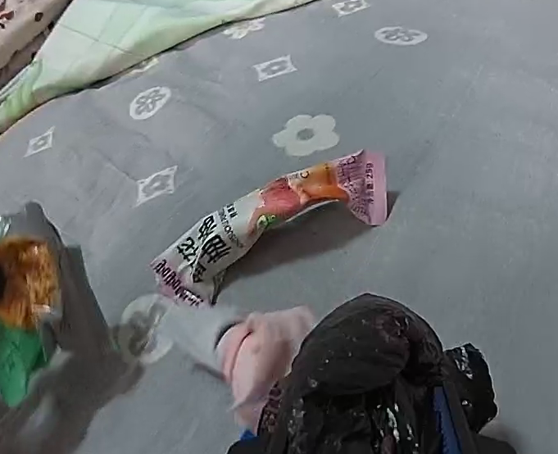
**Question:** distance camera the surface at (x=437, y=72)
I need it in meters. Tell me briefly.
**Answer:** The camera is 0.344 m from the surface at (x=437, y=72).

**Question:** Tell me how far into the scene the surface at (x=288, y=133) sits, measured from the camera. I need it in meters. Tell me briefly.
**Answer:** Roughly 0.343 m from the viewpoint.

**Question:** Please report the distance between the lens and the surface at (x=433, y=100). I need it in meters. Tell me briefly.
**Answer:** The depth is 0.321 m.

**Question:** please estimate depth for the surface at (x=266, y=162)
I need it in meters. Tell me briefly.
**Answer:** 0.328 m from the camera.

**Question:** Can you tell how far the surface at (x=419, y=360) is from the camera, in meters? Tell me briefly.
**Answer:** 0.110 m, roughly.

